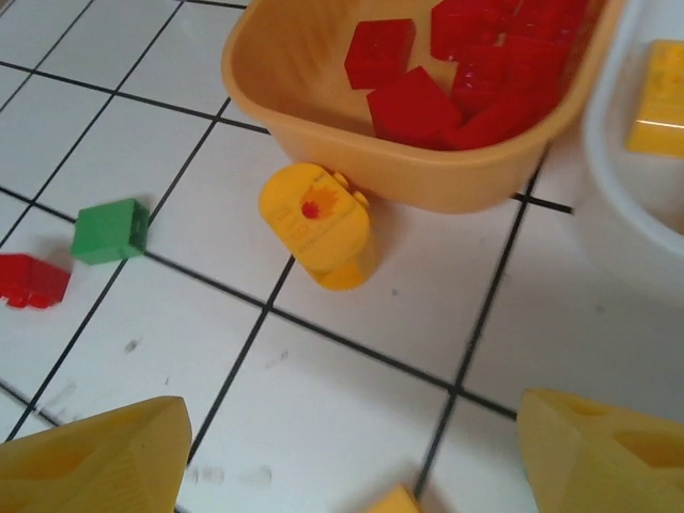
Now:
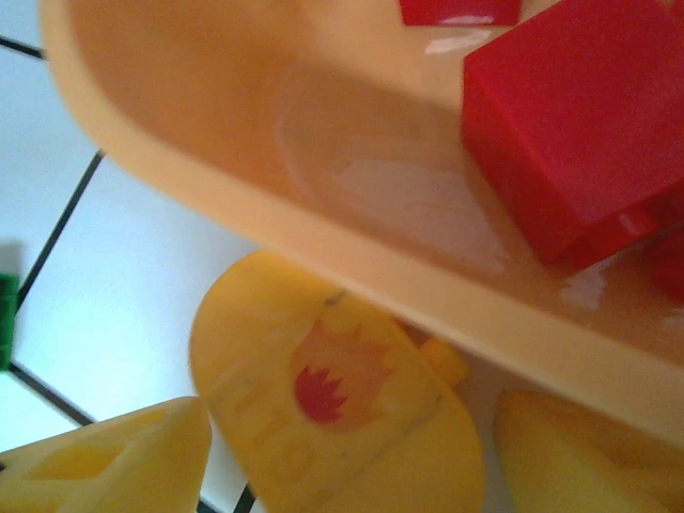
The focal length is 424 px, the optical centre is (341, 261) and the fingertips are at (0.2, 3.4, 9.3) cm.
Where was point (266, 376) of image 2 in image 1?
[290, 206]
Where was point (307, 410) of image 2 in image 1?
[306, 215]
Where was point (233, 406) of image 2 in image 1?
[277, 218]
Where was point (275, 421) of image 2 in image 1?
[294, 220]
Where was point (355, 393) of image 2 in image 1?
[324, 207]
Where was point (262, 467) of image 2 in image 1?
[288, 236]
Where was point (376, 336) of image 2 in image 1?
[332, 188]
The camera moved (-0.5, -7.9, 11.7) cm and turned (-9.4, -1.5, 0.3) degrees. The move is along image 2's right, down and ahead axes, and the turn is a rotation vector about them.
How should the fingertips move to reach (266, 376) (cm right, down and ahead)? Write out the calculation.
Match in image 1: (290, 206)
Lens distortion: small
Corrected for the turn = (290, 206) rotated by (9.4, 1.5, -0.3) degrees = (299, 134)
Disparity in y = 134 − 376 = -242 px
Pixels from centre = 134 − 261 = -127 px
Depth = (focal length × move down − pixels from centre × move ahead) / disparity = (424 × (-7.9) − (-127) × 11.7) / (-242) = (-3349.6 − (-1485.9)) / (-242) = -1863.7 / (-242) = 7.7 cm
Right of the camera = (x − centre x) × depth / focal length = (266 − 341) × 7.7 / 424 = -1.4 cm
Down from the camera = (y − centre y) × depth / focal length = (376 − 261) × 7.7 / 424 = 2.1 cm
From the fingertips = (right, down, depth) − fingertips = (-1.4, 2.1, 7.7) − (0.2, 3.4, 9.3) = (-1.6, -1.3, -1.6) cm
Would closing now pinch that exact spot? no
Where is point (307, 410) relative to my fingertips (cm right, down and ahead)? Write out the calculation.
Match in image 1: (306, 215)
Lens distortion: small
Corrected for the turn = (306, 215) rotated by (9.4, 1.5, -0.3) degrees = (316, 143)
Disparity in y = 143 − 410 = -267 px
Pixels from centre = 143 − 261 = -118 px
Depth = (focal length × move down − pixels from centre × move ahead) / disparity = (424 × (-7.9) − (-118) × 11.7) / (-267) = (-3349.6 − (-1380.6)) / (-267) = -1969 / (-267) = 7.4 cm
Right of the camera = (x − centre x) × depth / focal length = (307 − 341) × 7.4 / 424 = -0.6 cm
Down from the camera = (y − centre y) × depth / focal length = (410 − 261) × 7.4 / 424 = 2.6 cm
From the fingertips = (right, down, depth) − fingertips = (-0.6, 2.6, 7.4) − (0.2, 3.4, 9.3) = (-0.8, -0.8, -1.9) cm
Would closing now pinch that exact spot? maybe
